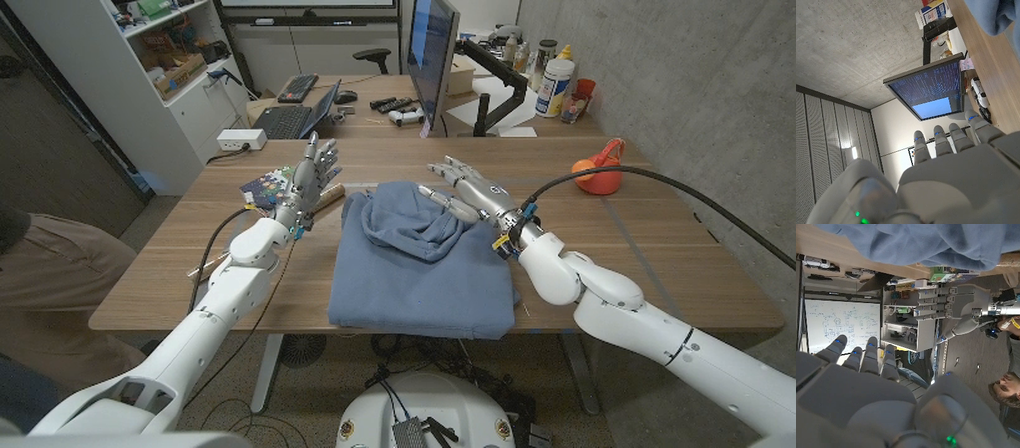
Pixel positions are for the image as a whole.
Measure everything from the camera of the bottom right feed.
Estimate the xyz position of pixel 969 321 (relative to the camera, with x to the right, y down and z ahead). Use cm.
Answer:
(17.5, -3.8, 40.9)

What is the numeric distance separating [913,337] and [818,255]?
1.85 meters

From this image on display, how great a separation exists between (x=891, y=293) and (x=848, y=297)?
0.84m

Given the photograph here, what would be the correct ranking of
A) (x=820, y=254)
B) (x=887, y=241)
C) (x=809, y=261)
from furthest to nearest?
(x=809, y=261) → (x=820, y=254) → (x=887, y=241)

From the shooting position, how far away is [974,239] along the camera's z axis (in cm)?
16.6

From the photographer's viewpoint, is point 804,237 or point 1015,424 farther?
point 1015,424

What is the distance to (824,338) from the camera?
182.0 cm

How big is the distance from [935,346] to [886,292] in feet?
4.07

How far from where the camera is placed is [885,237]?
23.4cm

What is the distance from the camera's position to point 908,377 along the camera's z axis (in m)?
2.86

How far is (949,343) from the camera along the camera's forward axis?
220.3cm

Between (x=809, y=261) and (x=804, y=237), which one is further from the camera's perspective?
(x=809, y=261)

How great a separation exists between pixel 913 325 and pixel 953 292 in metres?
1.77

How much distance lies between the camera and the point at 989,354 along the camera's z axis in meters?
1.87

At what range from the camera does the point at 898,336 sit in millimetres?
2529

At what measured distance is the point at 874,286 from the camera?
86.6 cm

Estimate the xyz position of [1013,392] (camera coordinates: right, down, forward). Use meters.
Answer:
(0.725, 0.362, 1.002)
